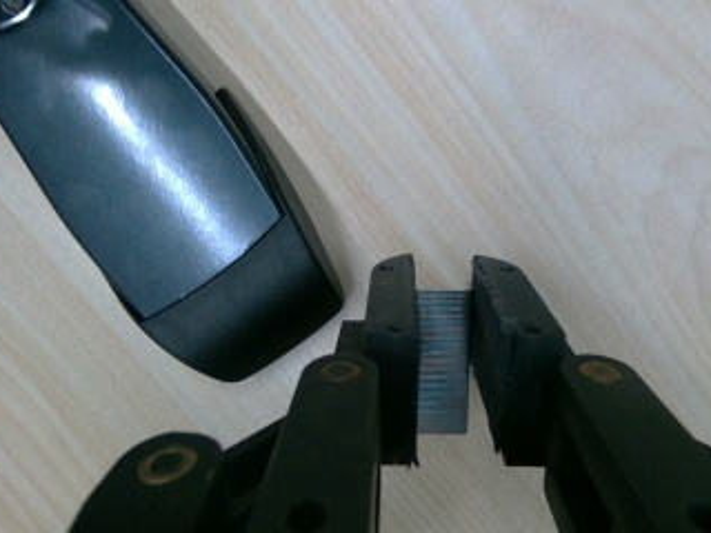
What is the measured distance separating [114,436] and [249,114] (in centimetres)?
9.9

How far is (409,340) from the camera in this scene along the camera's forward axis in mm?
73

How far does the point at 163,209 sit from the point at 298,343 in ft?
0.153

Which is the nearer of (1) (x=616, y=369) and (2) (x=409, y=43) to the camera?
(1) (x=616, y=369)

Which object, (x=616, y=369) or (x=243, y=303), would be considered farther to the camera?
(x=243, y=303)

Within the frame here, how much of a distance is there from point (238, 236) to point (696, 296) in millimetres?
119

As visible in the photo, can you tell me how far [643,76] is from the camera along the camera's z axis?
0.382 ft

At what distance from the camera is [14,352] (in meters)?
0.147

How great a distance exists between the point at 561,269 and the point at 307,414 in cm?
8.9

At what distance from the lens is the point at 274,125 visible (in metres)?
0.130

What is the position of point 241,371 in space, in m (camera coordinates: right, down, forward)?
(-0.029, 0.027, 0.128)

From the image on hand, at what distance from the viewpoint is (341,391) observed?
6.6cm

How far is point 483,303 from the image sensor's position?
0.087 m

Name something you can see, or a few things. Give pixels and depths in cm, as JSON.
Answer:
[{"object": "staple strip", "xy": [443, 360], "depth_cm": 9.5}]

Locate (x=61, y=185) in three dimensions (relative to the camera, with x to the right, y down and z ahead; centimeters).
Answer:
(-7.0, -1.9, 12.2)

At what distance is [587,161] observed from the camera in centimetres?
12.0

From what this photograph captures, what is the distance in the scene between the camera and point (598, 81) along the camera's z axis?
0.118 metres
